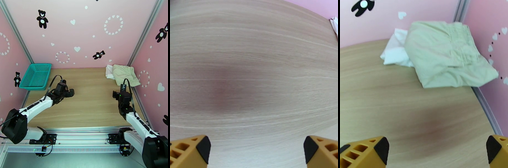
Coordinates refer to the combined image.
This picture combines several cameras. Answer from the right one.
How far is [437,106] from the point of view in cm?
27.5

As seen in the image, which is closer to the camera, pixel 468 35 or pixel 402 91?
pixel 402 91

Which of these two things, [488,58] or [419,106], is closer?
[419,106]

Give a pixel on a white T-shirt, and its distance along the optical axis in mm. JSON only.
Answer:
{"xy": [394, 53], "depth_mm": 331}

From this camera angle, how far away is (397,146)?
0.663ft

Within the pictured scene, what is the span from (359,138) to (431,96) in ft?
0.673

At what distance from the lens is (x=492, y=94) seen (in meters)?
0.329

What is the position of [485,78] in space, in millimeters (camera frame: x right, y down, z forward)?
(172, -16, 296)

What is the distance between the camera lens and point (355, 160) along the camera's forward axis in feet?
0.165

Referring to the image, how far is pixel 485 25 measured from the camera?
0.315 m

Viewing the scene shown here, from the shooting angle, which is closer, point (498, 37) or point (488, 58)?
point (498, 37)

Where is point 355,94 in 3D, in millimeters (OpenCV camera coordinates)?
(-185, 25, 268)

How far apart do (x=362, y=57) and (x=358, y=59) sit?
0.051 feet

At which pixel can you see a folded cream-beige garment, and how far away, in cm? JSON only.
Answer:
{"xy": [449, 59], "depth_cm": 28.2}

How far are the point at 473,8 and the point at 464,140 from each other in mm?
454

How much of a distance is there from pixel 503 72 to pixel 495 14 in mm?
189

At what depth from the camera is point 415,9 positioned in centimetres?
39.6

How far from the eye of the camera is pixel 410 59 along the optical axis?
328 mm

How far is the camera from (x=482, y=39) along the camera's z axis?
0.344 metres
